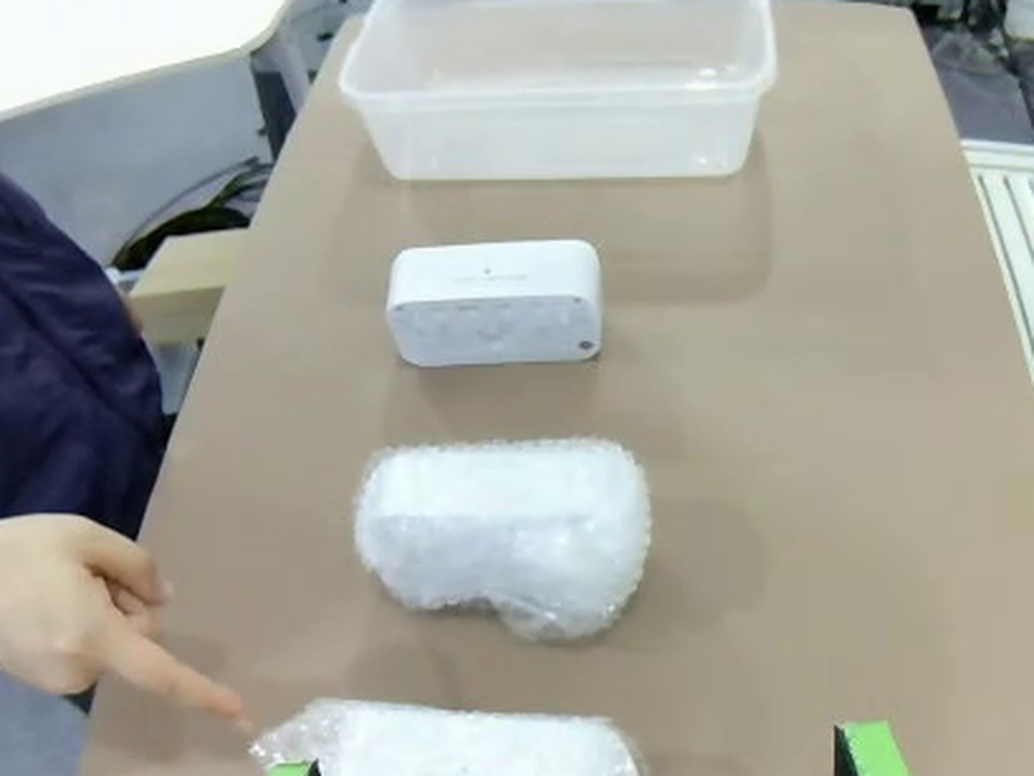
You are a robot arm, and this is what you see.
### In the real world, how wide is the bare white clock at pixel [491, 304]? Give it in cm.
I'd say 8.1 cm.

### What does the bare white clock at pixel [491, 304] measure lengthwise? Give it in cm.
13.3 cm.

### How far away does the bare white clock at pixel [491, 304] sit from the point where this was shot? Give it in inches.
About 21.9 in from the camera.

